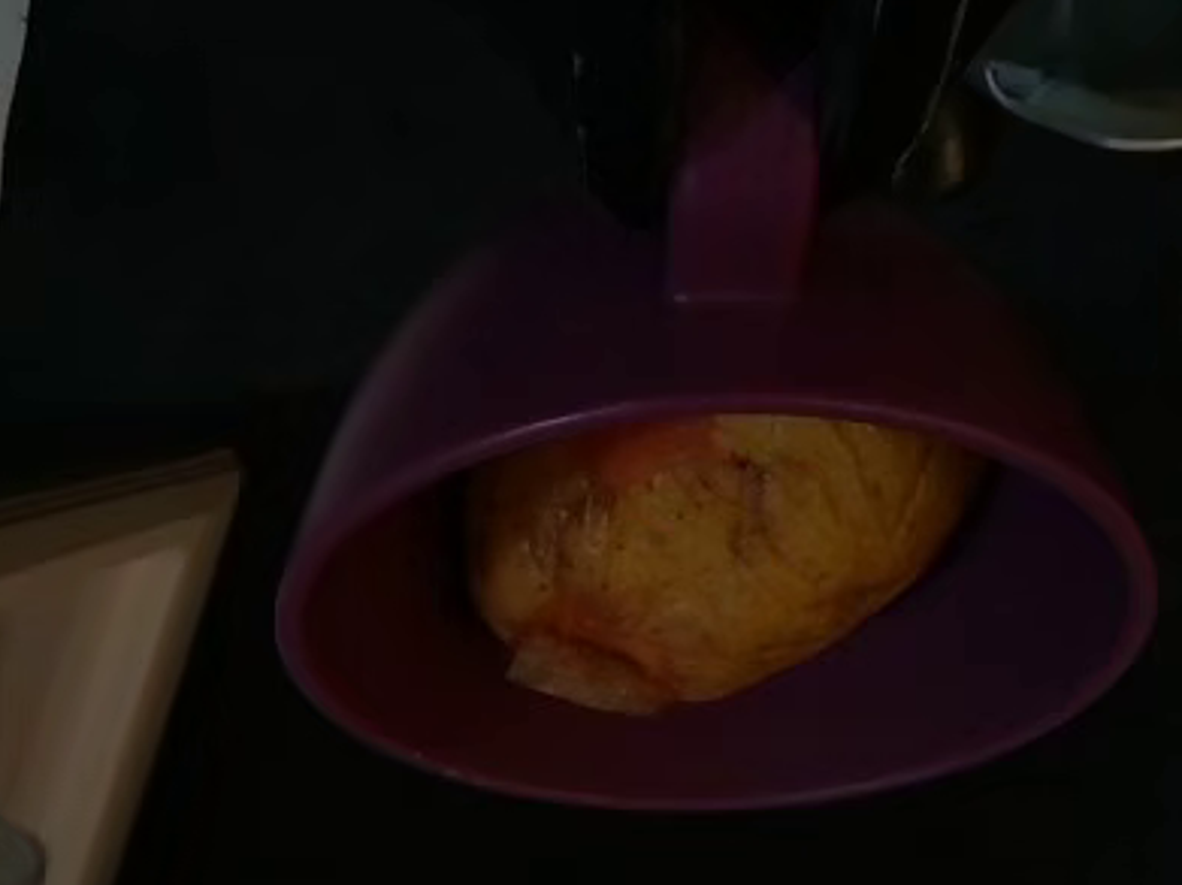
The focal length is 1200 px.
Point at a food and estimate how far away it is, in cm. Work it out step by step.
Pixel: (663, 566)
Endpoints: (472, 587), (944, 535)
Size in pixels = sqrt((944 - 472)^2 + (587 - 535)^2) = 475 px
Physical size: about 5.6 cm
Depth = focal length * physical size / size in pixels = 1200 * 5.6 / 475 = 14.1 cm
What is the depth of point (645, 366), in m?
0.091
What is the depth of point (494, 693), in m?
0.160
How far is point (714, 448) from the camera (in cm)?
12.9
